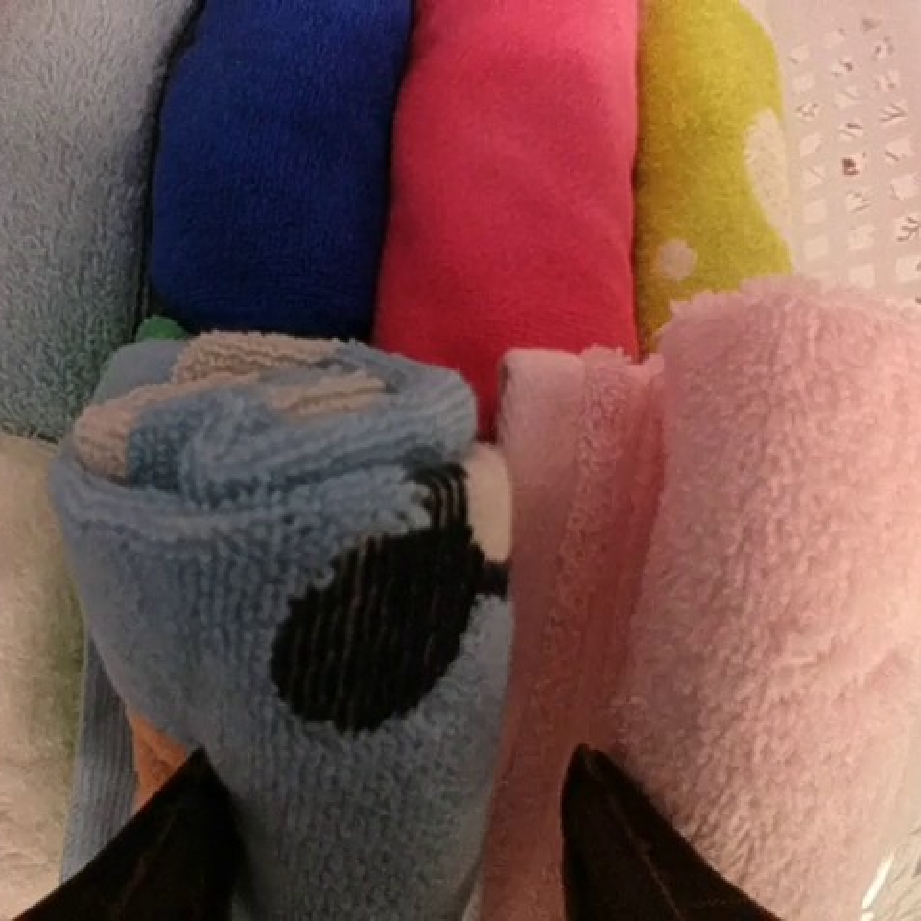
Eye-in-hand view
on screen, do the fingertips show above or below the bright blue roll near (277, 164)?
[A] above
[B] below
B
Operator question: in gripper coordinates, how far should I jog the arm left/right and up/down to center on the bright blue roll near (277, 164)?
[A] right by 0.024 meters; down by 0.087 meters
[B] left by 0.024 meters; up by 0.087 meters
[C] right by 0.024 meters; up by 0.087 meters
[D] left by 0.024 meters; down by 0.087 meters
B
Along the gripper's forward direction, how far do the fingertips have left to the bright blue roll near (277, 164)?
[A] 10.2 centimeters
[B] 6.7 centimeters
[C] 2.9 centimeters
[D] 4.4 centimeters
B
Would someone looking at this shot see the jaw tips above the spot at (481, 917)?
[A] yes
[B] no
A
